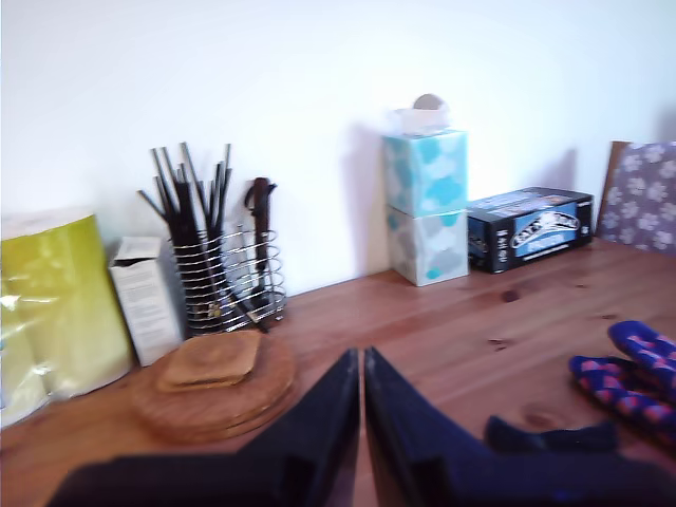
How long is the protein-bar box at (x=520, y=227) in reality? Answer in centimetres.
Around 23.9 cm.
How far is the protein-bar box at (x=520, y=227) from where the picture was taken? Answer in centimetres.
Around 80.7 cm.
